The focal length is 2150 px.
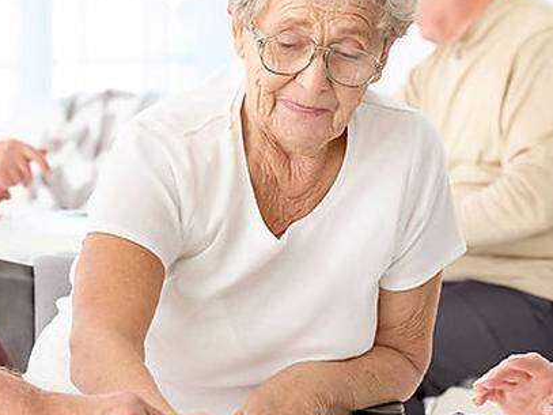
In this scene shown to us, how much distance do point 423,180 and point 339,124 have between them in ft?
0.55

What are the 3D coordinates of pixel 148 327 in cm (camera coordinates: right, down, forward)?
(-15, 14, 259)

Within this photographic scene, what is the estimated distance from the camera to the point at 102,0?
702 cm

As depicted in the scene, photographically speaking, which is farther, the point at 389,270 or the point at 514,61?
the point at 514,61

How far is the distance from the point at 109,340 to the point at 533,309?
2.08 m

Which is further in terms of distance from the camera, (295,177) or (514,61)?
(514,61)

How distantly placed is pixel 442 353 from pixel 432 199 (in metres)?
1.70

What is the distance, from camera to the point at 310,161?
2.70 m

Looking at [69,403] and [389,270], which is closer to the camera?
[69,403]

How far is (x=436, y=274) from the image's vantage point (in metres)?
2.75

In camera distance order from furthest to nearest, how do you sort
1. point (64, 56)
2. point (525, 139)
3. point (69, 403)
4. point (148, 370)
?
1. point (64, 56)
2. point (525, 139)
3. point (148, 370)
4. point (69, 403)

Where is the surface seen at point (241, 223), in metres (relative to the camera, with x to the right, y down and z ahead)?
(-0.04, 0.02, 2.65)

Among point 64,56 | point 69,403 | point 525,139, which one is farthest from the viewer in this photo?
point 64,56

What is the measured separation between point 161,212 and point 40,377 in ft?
0.89

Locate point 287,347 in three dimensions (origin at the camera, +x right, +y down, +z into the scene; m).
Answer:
(0.01, 0.17, 2.67)

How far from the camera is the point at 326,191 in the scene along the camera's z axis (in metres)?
2.69

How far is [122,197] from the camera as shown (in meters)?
2.61

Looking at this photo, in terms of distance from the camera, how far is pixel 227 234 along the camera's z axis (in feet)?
8.71

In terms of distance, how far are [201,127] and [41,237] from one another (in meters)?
1.43

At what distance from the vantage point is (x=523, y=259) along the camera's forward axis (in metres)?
4.53

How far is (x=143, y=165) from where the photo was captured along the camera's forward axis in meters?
2.64

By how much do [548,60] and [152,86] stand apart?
2.74 metres

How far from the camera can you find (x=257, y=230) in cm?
265
